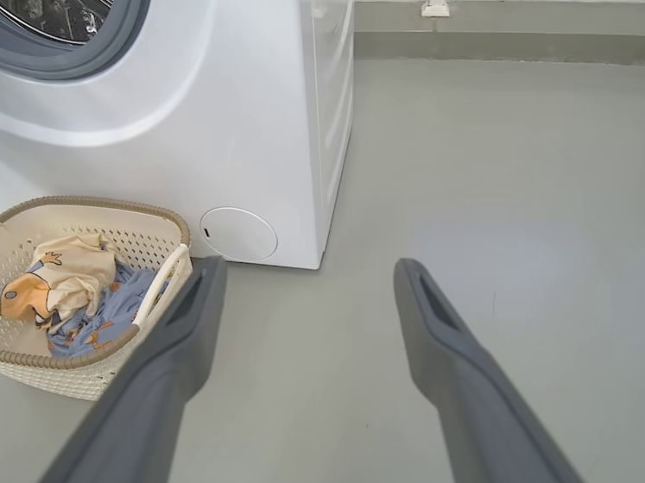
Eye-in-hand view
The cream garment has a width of 4.9 inches.
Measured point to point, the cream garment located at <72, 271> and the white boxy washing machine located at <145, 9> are 12.9 inches apart.
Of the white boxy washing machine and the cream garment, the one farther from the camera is the cream garment.
